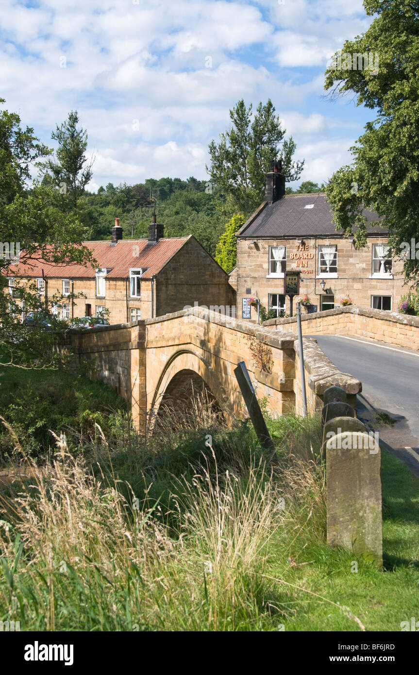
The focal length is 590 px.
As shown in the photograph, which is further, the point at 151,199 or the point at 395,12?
the point at 151,199

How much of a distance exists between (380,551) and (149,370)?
15.0 metres

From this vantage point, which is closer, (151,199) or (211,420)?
(211,420)

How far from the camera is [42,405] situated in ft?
58.1

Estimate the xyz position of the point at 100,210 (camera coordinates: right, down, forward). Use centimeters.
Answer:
(-1420, -1651, 7681)

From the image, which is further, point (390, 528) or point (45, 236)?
point (45, 236)

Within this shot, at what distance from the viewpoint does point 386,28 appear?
1780 cm

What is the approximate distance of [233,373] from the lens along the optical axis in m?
11.3

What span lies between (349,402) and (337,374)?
41 centimetres

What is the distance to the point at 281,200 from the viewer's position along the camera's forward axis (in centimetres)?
3550

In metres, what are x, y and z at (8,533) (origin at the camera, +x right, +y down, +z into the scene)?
(-1.41, 1.38, 4.14)

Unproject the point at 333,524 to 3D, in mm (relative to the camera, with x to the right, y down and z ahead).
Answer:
(872, 1318, 4160)

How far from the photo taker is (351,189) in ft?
62.7

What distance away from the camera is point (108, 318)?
124 ft

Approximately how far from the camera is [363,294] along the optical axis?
29953 mm

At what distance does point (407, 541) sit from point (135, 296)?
3244 centimetres

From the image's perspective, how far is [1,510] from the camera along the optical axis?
4.02 meters

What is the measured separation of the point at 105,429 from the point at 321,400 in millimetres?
11622

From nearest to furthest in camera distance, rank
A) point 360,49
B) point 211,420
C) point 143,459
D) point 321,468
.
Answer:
point 321,468 < point 143,459 < point 211,420 < point 360,49

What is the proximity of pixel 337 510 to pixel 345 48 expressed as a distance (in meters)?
18.6

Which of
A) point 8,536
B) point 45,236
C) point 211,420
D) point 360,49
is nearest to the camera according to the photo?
point 8,536

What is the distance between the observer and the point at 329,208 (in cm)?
3200

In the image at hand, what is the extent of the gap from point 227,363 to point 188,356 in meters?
3.46
